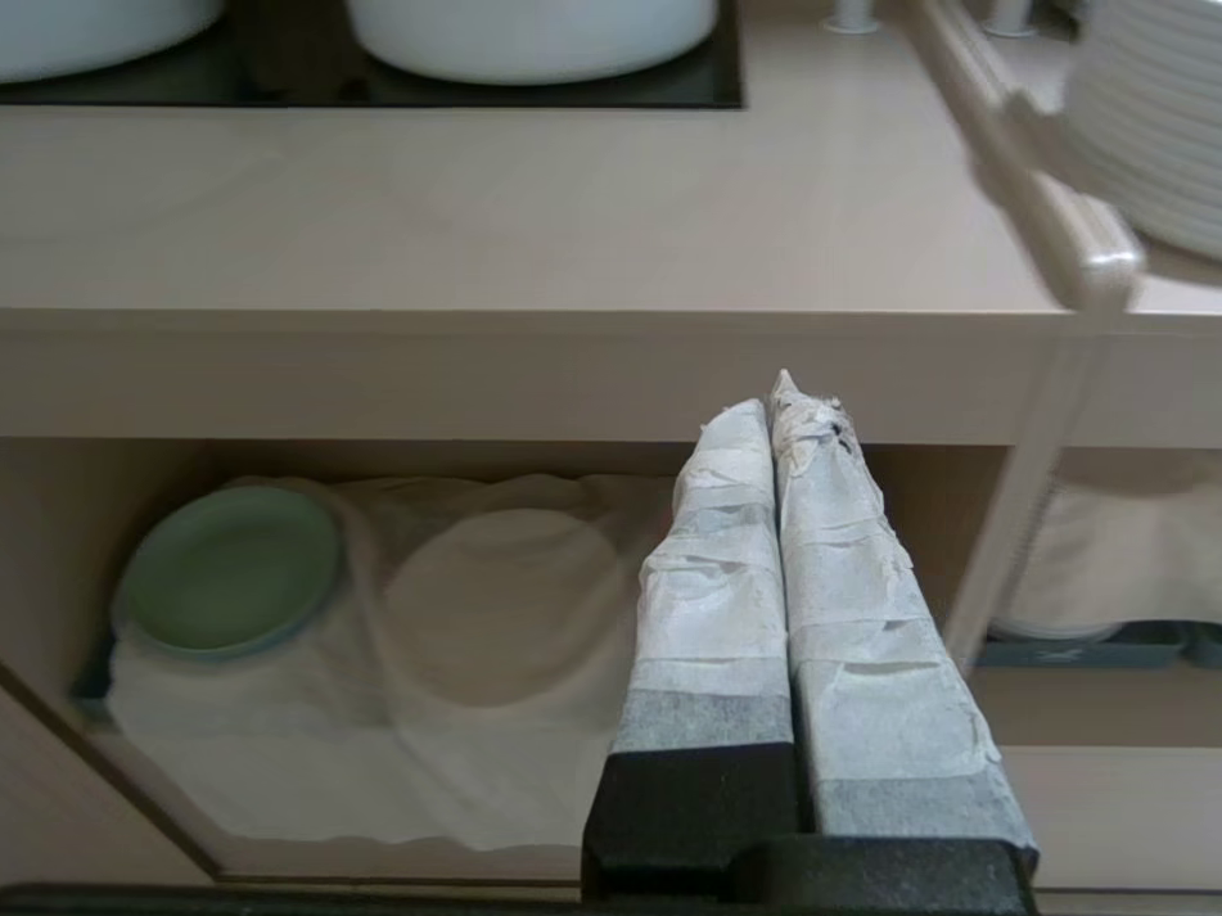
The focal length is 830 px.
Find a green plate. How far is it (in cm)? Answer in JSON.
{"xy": [233, 567], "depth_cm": 82.6}
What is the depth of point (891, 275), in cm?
45.3
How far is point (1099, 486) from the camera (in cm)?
66.1
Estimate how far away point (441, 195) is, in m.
0.512
